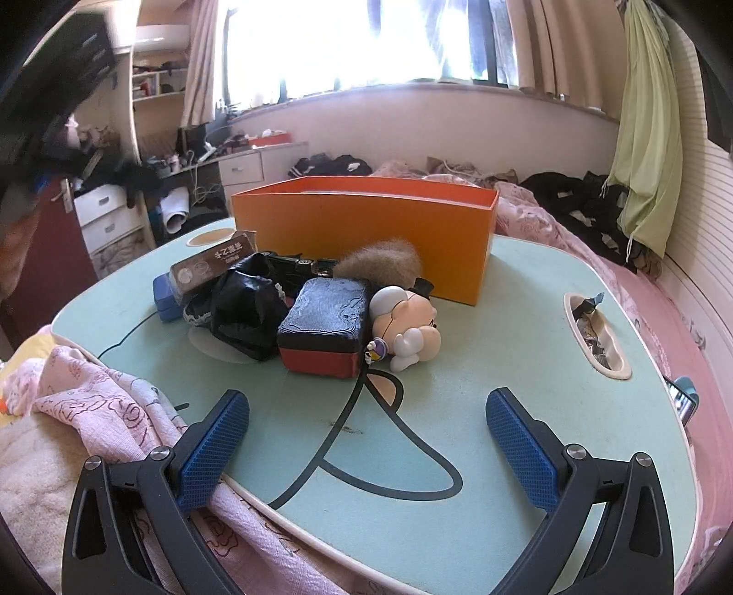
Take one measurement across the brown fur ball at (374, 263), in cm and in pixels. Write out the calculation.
Real size ≈ 5.0 cm
Edges: (336, 263), (421, 263)
Apparent size = 421 − 336 = 85 px
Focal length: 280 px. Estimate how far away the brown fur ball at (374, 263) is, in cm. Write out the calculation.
Depth = focal length × real size / apparent size = 280 × 5.0 / 85 = 16.5 cm
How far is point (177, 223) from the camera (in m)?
1.434
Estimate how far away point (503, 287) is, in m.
0.208
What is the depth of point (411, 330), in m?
0.120
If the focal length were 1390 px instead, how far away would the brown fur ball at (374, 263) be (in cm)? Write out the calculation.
Depth = focal length × real size / apparent size = 1390 × 5.0 / 85 = 81.8 cm
